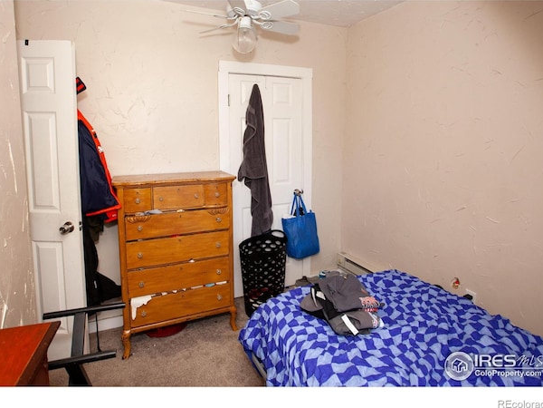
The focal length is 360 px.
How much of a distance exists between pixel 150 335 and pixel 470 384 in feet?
7.06

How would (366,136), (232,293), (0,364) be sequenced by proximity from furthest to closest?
(366,136), (232,293), (0,364)

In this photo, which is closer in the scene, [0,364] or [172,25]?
[0,364]

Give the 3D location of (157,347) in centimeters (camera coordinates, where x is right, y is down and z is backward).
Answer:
(-83, 104, -259)

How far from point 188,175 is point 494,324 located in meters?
2.18

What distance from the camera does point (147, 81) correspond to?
2798 mm

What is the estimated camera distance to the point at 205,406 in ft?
2.81

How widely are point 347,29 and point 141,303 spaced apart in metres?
3.06

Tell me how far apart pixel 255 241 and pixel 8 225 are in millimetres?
2006

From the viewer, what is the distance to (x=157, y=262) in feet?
8.28

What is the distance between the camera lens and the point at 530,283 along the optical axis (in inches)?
84.5

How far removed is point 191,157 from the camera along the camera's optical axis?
3025mm

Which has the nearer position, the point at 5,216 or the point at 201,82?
the point at 5,216

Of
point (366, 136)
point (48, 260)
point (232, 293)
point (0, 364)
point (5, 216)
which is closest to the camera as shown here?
point (0, 364)

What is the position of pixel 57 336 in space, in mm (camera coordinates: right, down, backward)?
(-1422, 881, -2373)

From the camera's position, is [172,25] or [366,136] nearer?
[172,25]

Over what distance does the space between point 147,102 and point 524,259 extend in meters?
2.80

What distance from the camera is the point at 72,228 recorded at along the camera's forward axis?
7.48 feet

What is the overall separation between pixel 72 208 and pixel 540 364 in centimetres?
263

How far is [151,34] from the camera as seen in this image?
2768 mm

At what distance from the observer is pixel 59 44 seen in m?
2.14

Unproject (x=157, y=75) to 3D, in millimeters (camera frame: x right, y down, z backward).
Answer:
(-896, -1010, -2830)

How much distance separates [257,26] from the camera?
3124mm
